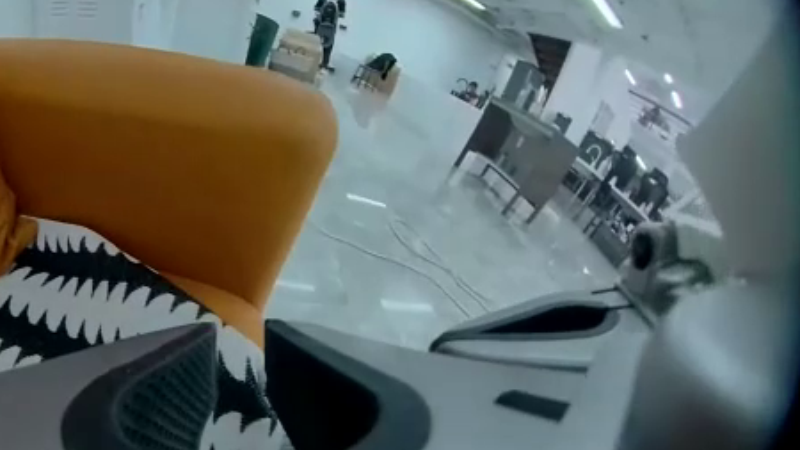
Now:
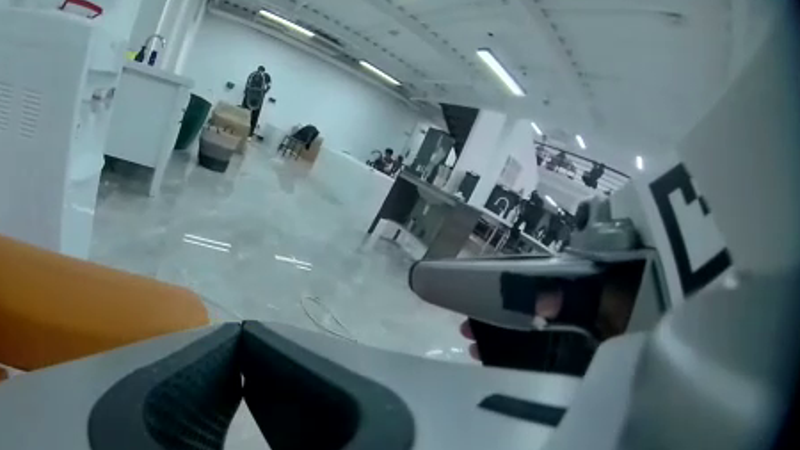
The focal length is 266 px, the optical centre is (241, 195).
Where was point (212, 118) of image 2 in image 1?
[281, 42]
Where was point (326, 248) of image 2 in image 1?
[411, 175]
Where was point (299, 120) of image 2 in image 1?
[374, 48]
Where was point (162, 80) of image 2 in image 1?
out of view
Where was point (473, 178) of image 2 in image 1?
[565, 120]
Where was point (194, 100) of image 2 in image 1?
[261, 20]
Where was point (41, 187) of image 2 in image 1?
hidden
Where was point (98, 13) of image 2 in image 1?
out of view
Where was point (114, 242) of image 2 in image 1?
hidden
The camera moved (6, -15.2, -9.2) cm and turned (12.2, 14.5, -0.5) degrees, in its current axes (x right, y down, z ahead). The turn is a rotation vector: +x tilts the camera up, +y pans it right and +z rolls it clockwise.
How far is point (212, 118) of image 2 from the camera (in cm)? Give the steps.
In image 1: (281, 42)
Lens distortion: too large to triangulate
Depth by eye: about 365.1 cm
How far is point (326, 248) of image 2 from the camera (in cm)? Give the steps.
In image 1: (411, 175)
Lens distortion: too large to triangulate
Depth by eye: about 189.0 cm
